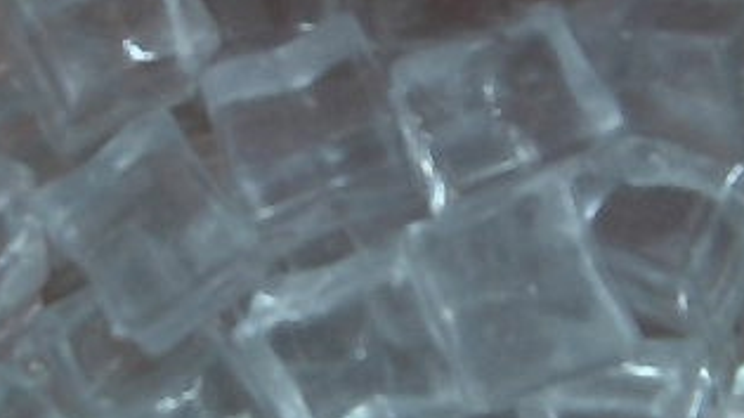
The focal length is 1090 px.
I'm curious how wide the ice near (497, 105) is. Measure in centimetres.
Answer: approx. 2.6 centimetres
